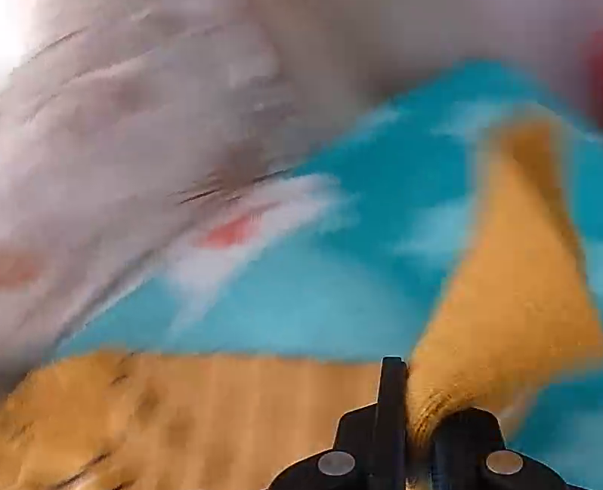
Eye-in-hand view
Check: the spot at pixel (72, 233) nearer than 70 centimetres to camera? Answer yes or no.
=> Yes
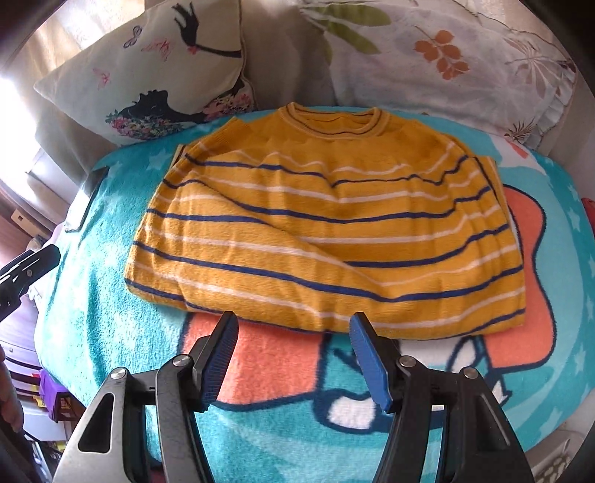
Check: the spot at pixel (204, 434) nearer than 30 centimetres to camera? Answer yes or no.
=> Yes
